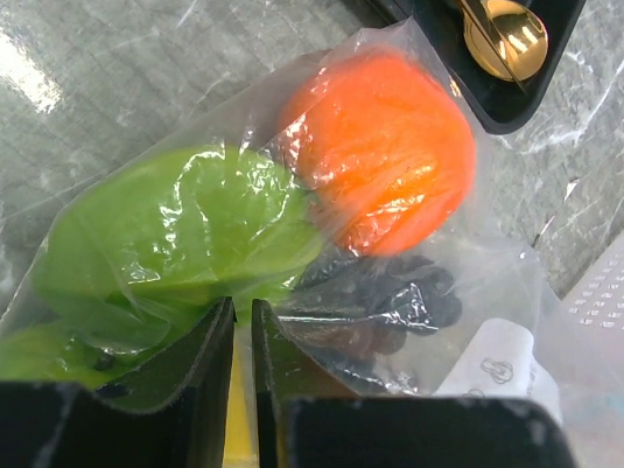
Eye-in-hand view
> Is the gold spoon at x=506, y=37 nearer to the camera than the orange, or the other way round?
Between the orange and the gold spoon at x=506, y=37, the one closer to the camera is the orange.
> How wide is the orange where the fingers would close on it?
A gripper closing on the orange needs an opening of about 54 mm.
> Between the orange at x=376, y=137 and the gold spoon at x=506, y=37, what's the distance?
The Euclidean distance from the orange at x=376, y=137 to the gold spoon at x=506, y=37 measures 157 mm.
